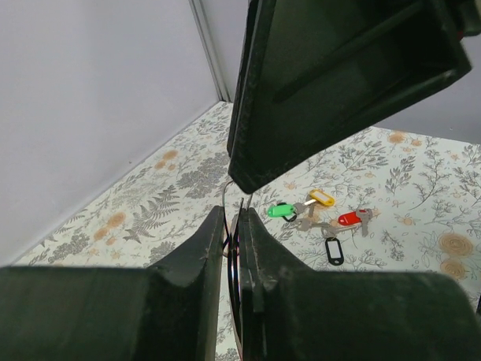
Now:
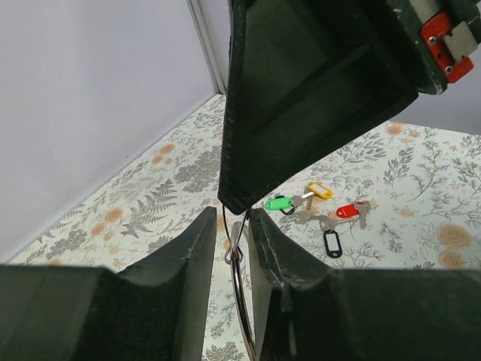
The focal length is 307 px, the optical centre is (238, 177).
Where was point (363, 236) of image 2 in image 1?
[365, 244]
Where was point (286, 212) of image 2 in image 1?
[288, 219]
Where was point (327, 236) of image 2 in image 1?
[329, 243]
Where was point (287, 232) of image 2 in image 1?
[289, 239]
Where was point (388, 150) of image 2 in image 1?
[390, 159]
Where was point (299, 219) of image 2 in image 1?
[301, 226]
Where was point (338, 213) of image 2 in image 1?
[339, 221]
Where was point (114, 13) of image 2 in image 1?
[121, 21]
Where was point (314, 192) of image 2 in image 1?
[316, 200]
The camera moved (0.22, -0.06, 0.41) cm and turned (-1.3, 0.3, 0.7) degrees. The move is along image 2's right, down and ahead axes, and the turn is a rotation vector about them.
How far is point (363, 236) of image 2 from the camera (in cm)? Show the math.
Match in image 1: (365, 244)
Lens distortion: small
Without the rotation = (365, 244) rotated by (1.3, -0.3, -0.7) degrees = (363, 235)
Shift in y = 235 - 236 = -1 px, too small to triangulate
Depth by eye ~ 45.0 cm
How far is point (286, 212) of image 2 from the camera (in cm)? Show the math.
Match in image 1: (288, 219)
Lens distortion: small
Without the rotation = (288, 219) rotated by (1.3, -0.3, -0.7) degrees = (287, 211)
Shift in x = 287 - 286 = 1 px, too small to triangulate
Depth by eye ~ 51.8 cm
